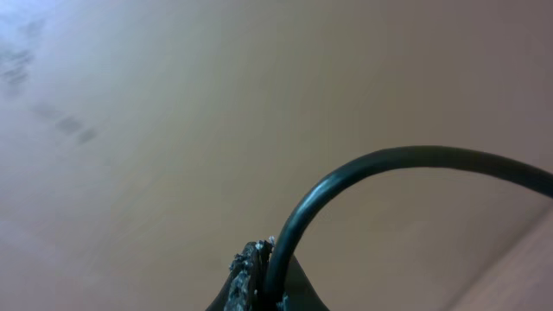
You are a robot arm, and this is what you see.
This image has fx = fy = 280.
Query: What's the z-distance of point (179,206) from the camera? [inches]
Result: About 13.9 in from the camera.
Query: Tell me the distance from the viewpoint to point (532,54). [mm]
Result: Roughly 298 mm.
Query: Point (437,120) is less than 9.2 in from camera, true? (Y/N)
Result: N
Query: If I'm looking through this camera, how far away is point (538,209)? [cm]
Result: 33.0 cm, roughly.
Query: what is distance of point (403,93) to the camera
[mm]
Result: It's roughly 313 mm from the lens.
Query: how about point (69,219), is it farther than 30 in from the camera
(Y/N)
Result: N
